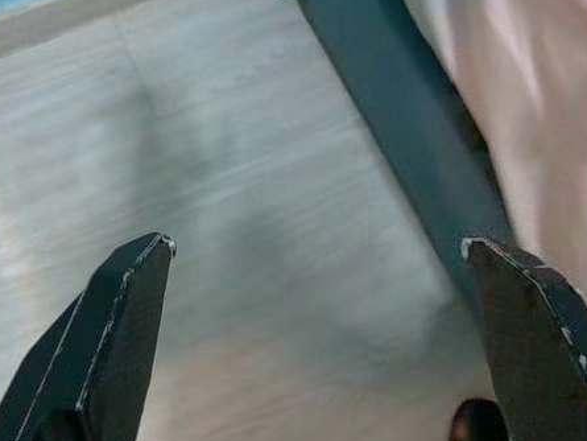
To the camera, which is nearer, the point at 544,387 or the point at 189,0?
the point at 544,387

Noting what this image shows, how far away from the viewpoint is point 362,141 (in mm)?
701

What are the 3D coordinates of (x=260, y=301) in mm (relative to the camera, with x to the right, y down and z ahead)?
(-38, 91, 617)

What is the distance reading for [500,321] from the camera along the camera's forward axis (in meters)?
0.10

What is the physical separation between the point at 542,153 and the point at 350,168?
338 mm

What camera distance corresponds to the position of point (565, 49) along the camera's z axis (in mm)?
317

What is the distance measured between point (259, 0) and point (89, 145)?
320 millimetres

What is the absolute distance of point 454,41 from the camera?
0.41 meters

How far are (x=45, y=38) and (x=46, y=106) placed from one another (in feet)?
0.30

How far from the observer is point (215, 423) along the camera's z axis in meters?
0.57

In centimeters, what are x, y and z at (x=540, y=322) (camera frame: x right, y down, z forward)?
(3.8, 1.6, 8.4)

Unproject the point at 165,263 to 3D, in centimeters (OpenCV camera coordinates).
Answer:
(-2.6, 0.9, 11.0)

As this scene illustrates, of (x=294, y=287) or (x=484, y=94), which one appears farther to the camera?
(x=294, y=287)

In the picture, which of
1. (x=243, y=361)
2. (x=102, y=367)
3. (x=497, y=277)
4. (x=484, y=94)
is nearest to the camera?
(x=102, y=367)

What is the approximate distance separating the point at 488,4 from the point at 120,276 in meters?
0.36

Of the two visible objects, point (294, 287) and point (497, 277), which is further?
point (294, 287)

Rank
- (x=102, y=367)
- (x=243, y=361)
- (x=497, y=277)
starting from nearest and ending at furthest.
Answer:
1. (x=102, y=367)
2. (x=497, y=277)
3. (x=243, y=361)

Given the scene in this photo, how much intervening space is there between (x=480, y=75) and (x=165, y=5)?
51.0 centimetres

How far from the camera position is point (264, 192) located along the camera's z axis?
26.10 inches

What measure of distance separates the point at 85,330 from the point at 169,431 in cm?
54.0

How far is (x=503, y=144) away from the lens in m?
0.40

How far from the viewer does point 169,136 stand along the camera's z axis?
26.76 inches

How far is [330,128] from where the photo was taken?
70.2 cm
